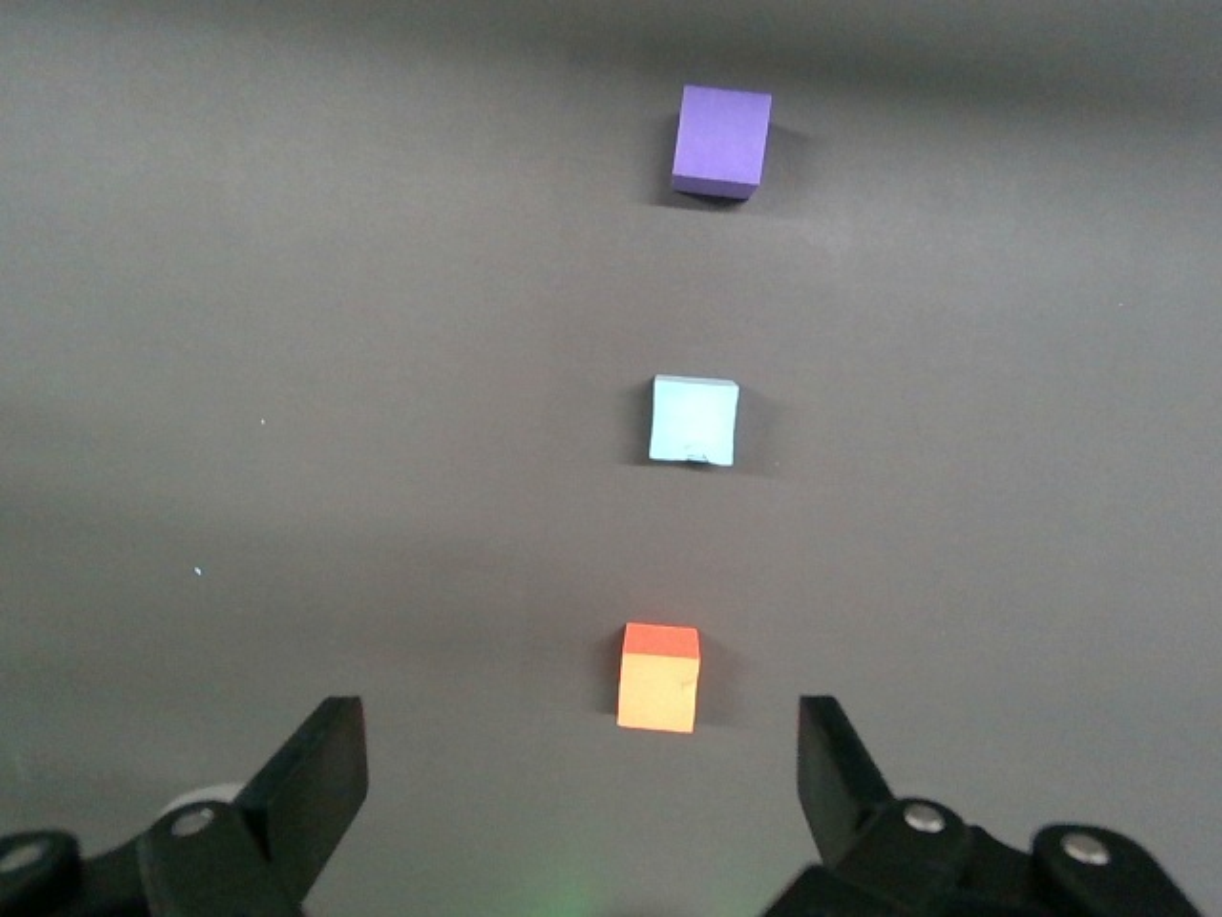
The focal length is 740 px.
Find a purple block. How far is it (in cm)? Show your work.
Position in the image: (722, 123)
Edge pixels: (714, 196), (727, 90)
Apparent span = sqrt((727 - 714)^2 + (196 - 90)^2) = 107 px
Actual span ≈ 7.0 cm
Distance = focal length * actual span / apparent span = 740 * 7.0 / 107 = 48.4 cm
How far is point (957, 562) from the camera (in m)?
0.60
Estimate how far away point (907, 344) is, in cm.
57.6
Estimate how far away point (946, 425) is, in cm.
58.4
